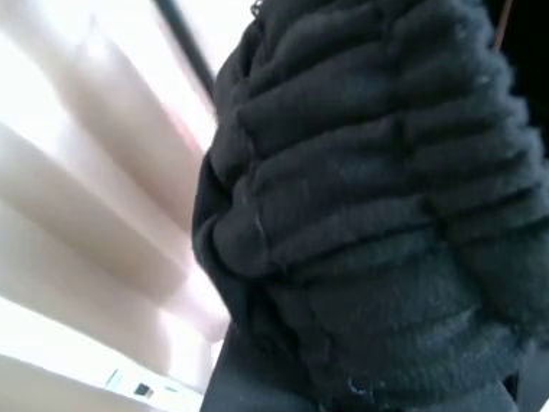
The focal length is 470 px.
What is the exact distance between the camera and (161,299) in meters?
1.068

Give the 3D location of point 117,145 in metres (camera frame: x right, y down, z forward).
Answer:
(-0.275, -0.106, 0.844)

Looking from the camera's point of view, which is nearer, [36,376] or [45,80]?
[45,80]

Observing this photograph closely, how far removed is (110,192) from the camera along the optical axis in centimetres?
82.9

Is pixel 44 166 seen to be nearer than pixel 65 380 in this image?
Yes

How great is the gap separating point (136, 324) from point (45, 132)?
0.467 metres

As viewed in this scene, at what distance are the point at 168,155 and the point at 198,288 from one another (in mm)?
343

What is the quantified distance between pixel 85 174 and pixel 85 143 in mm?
49

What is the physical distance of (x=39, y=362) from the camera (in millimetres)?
818

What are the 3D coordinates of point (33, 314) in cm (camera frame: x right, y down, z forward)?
(-38.2, 17.3, 75.9)

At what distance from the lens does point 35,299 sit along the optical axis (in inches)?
29.85

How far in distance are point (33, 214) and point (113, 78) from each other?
0.246 m

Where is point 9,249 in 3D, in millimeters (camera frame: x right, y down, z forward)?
(-394, 65, 713)

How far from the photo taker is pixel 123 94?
0.787 m

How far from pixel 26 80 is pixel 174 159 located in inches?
12.62

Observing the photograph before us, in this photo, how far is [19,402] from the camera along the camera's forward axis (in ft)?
2.713

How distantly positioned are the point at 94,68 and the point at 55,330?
441 mm

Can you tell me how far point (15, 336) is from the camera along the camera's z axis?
2.500ft

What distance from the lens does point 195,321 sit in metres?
1.203

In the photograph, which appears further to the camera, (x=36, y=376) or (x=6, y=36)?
(x=36, y=376)

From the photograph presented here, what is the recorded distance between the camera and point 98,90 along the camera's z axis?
757 mm
